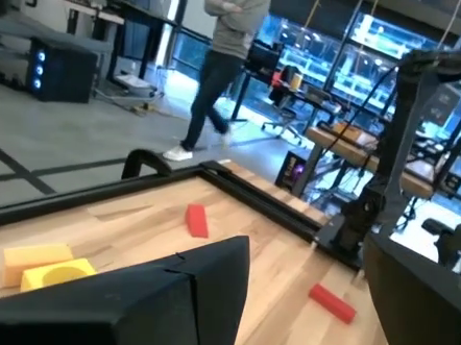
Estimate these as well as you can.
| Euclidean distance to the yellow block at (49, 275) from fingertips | 35.5 cm |
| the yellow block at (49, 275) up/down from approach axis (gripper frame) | down: 15.0 cm |
